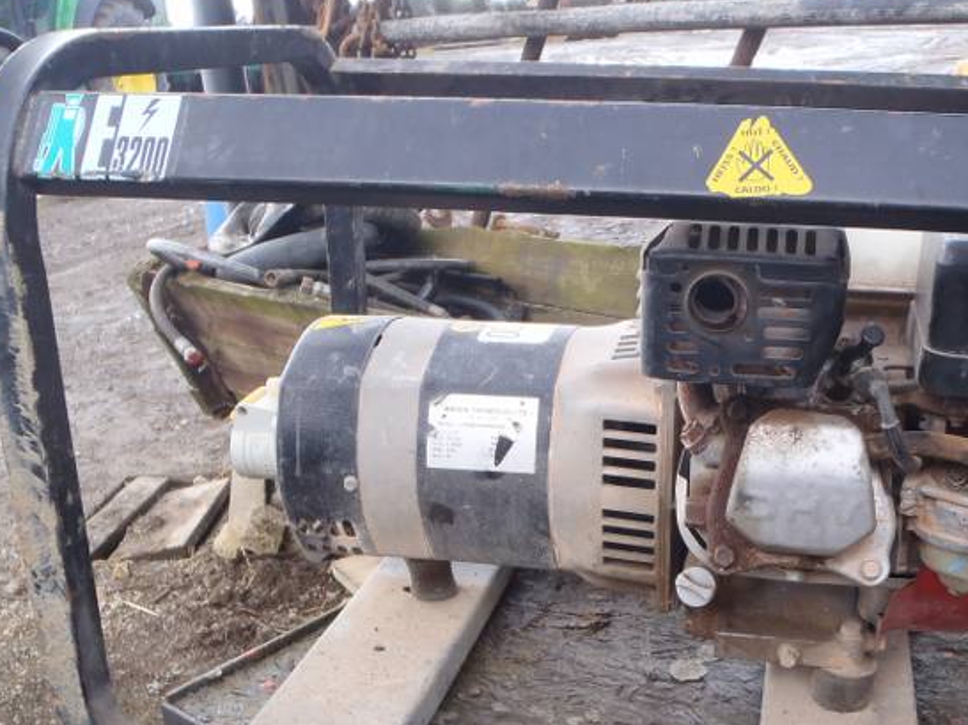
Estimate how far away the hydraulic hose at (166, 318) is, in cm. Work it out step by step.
Edge pixels: (161, 266), (198, 369)
True span ≈ 14.0 cm
Span in the image = √((198 - 161)² + (369 - 266)²) = 109 px
Focal length ≈ 1150 px
Depth = focal length · true span / span in the image = 1150 · 14.0 / 109 = 147.7 cm
